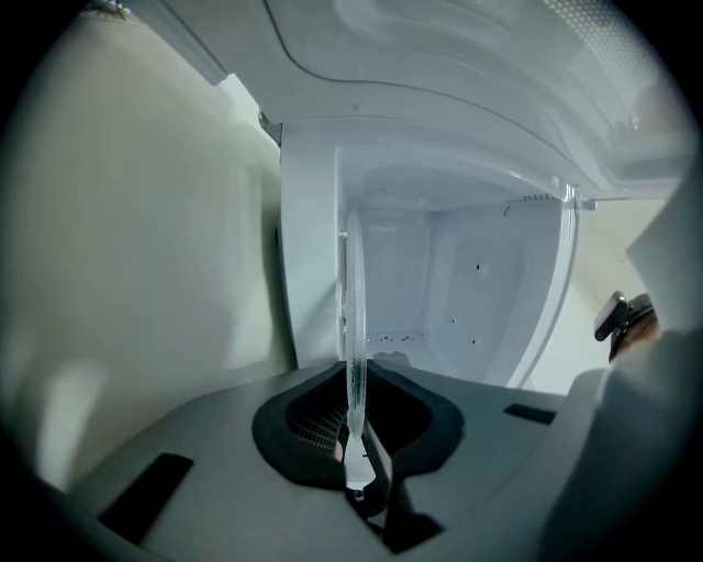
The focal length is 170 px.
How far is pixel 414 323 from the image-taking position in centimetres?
33.3

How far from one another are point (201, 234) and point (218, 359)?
0.087m

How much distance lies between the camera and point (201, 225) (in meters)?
0.081

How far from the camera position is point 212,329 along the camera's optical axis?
0.092 meters

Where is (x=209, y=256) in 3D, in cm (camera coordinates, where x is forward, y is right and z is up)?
(9.0, -9.6, 1.6)

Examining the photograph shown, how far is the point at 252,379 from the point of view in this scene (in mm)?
131

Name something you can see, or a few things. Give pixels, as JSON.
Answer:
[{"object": "thin upright strip", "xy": [354, 318]}]

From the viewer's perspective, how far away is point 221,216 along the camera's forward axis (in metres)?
0.098

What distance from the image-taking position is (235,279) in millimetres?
120

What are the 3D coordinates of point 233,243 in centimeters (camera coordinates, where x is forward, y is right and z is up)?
(11.5, -9.5, 2.9)

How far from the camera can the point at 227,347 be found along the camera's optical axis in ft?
0.346

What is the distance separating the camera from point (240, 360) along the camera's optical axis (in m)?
0.118
